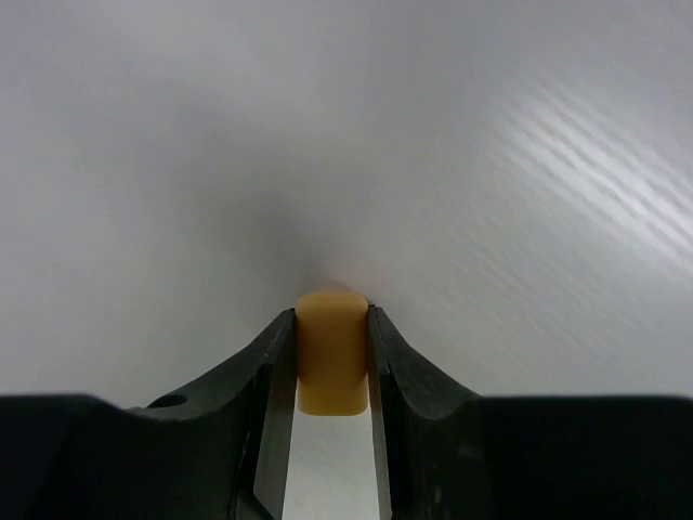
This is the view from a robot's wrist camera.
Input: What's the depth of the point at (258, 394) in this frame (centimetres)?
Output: 8.2
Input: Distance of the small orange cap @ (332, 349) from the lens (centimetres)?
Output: 13.5
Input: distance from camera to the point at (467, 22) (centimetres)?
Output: 13.1
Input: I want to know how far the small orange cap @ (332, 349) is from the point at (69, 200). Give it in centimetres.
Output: 11.7
